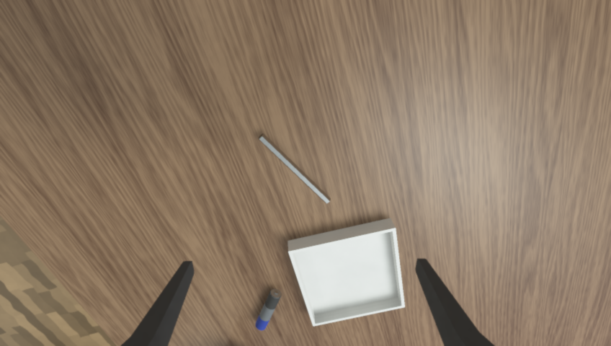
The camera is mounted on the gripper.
how far between the battery at (x=268, y=309) and the tray at (x=349, y=272)
Options: 3.8 cm | 7.8 cm

7.8 cm

Compute the norm of the vector from point (x=67, y=21) to point (x=138, y=146).
Options: 5.1 cm | 3.3 cm | 12.2 cm | 7.9 cm

7.9 cm

How much farther off is point (x=73, y=321) than the tray at (x=349, y=272)?
Options: 89.9 cm | 47.0 cm

89.9 cm

Can you measure point (x=372, y=285) to point (x=517, y=150)?
Options: 25.1 cm | 15.9 cm

15.9 cm

please estimate depth for the battery at (x=268, y=309)
Options: 28.7 cm | 41.6 cm

28.7 cm

